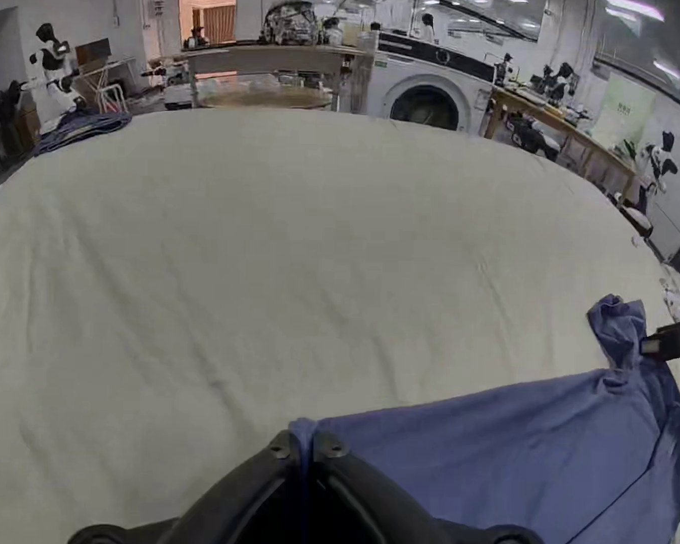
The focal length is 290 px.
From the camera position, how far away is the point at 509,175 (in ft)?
2.022

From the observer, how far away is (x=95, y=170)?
37.3 cm

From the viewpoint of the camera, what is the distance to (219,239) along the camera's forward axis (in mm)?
287

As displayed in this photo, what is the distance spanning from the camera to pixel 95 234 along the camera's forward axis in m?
0.261

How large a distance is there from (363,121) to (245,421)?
2.470ft

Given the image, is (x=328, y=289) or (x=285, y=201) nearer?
(x=328, y=289)

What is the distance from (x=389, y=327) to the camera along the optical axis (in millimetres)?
247

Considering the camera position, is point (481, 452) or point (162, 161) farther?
point (162, 161)

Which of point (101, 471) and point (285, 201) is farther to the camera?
point (285, 201)

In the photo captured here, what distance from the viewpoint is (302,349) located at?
0.713 feet

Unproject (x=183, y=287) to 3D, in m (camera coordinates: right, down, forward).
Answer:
(-0.141, 0.012, 0.234)

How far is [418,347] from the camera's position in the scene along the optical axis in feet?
0.784

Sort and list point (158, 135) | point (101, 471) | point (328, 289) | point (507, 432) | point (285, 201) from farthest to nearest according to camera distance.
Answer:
point (158, 135) → point (285, 201) → point (328, 289) → point (507, 432) → point (101, 471)

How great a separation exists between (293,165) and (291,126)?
23.2 cm

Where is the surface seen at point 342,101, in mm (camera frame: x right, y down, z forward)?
(37, -946, 1426)

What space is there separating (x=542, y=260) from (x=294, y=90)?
169.4 centimetres

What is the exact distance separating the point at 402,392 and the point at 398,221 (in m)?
0.226

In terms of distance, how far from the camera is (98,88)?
90.16 inches

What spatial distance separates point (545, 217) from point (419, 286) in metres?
0.422

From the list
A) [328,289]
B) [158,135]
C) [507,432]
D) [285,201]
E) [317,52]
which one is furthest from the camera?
[317,52]

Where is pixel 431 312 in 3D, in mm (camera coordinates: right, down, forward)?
(89, 38, 269)

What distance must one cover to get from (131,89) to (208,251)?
5.659 m

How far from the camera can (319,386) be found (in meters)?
0.199
